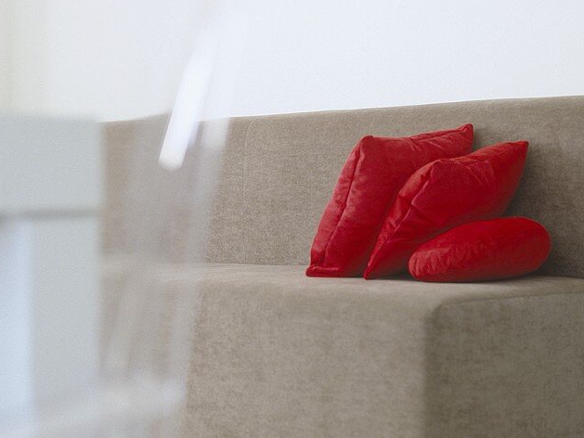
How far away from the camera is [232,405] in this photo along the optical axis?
8.68 ft

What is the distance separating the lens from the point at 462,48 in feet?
11.5

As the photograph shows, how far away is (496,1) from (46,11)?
2740 millimetres

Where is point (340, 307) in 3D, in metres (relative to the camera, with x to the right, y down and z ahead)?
(0.10, 0.19, 2.43)

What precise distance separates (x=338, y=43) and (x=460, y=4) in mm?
525

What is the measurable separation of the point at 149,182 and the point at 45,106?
96 millimetres

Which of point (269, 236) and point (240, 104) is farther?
point (240, 104)

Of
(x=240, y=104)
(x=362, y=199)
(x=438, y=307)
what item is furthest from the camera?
(x=240, y=104)

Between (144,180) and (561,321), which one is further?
(561,321)

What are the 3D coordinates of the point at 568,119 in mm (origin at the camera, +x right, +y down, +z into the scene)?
(690, -248, 2803)

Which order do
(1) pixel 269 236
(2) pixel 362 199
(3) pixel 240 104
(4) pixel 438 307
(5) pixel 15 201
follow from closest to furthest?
(5) pixel 15 201 < (4) pixel 438 307 < (2) pixel 362 199 < (1) pixel 269 236 < (3) pixel 240 104

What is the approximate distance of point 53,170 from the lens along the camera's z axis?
2.62 ft

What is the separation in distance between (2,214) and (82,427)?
0.53ft

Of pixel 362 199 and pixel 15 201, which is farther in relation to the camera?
pixel 362 199

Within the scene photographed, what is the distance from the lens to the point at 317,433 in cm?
247

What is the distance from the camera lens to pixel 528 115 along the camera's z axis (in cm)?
289

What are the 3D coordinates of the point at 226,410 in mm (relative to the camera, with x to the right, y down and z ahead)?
(-152, 443, 2659)

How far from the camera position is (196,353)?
8.94 ft

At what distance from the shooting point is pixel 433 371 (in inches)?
89.5

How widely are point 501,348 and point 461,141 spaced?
71 cm

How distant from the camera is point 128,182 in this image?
84cm

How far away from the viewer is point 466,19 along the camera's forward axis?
3502mm

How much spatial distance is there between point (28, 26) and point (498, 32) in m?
2.79
